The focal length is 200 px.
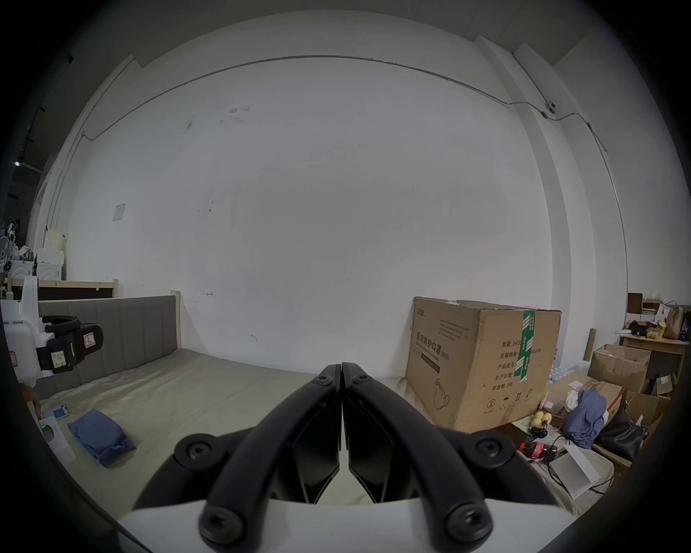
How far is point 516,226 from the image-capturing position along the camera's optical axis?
1.196 metres

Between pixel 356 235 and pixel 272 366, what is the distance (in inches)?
36.45

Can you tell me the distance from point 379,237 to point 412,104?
3.952 feet

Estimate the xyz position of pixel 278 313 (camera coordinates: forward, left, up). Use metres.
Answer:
(1.126, 0.388, -0.207)

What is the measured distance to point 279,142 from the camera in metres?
1.156

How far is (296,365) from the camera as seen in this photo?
3.664 feet

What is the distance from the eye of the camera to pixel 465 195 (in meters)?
1.184

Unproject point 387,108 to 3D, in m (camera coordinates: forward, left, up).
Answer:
(1.190, -0.319, 1.281)

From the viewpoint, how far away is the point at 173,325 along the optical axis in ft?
3.305

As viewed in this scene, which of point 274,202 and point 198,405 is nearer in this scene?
point 198,405

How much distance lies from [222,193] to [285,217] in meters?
0.504

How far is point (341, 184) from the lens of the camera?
1161mm

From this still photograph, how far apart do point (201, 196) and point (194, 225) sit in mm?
216

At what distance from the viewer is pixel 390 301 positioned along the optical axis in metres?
1.155

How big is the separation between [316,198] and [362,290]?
0.604 metres

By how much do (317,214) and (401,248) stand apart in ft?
1.746

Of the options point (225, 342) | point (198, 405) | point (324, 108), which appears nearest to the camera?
point (198, 405)

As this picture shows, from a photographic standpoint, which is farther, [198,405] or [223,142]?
[223,142]

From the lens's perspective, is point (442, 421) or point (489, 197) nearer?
point (442, 421)

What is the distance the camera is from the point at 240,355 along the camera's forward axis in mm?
1104

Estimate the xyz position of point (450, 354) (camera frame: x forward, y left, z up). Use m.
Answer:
(0.690, -0.403, -0.300)

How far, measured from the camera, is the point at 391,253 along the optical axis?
1161 mm

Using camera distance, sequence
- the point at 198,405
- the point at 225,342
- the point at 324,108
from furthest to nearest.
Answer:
1. the point at 324,108
2. the point at 225,342
3. the point at 198,405
